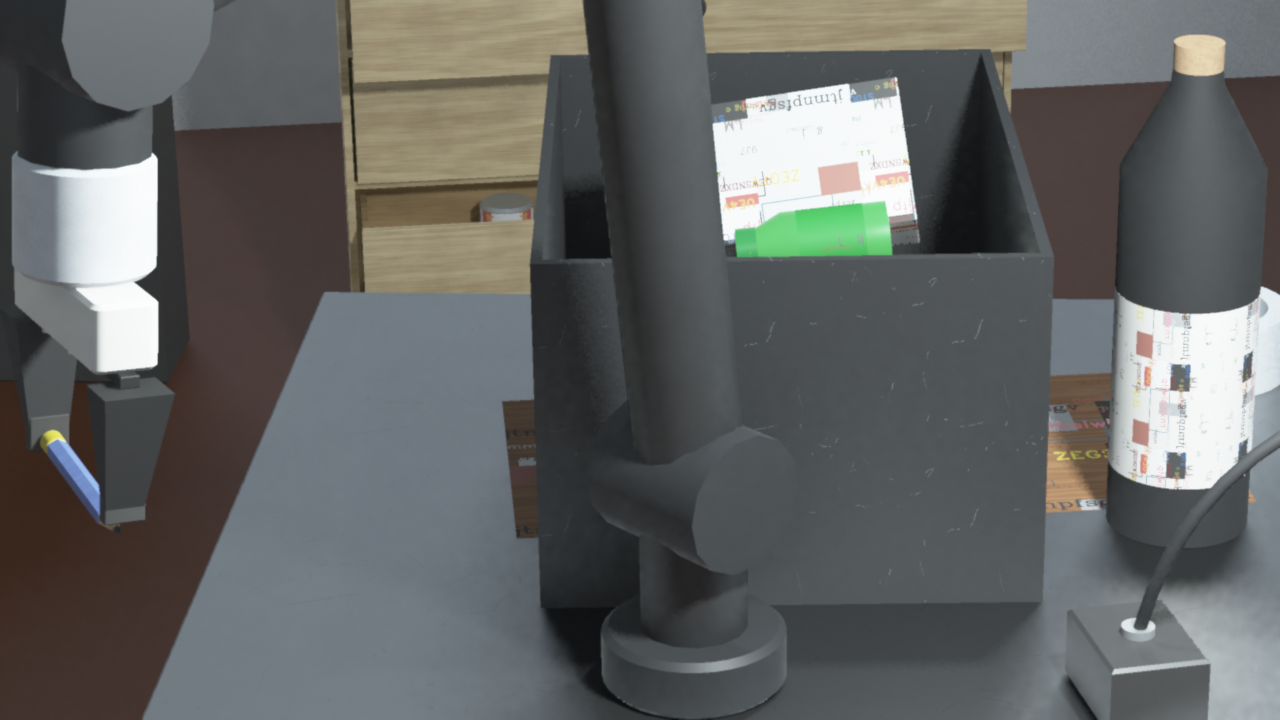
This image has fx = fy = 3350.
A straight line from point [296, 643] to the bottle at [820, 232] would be 1.4 feet long.
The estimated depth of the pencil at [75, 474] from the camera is 5.2 feet.
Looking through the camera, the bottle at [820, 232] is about 6.8 feet away.
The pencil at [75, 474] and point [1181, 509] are 2.5 feet apart.
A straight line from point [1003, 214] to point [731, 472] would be 1.3 feet long.
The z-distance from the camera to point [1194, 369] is 6.6 feet.
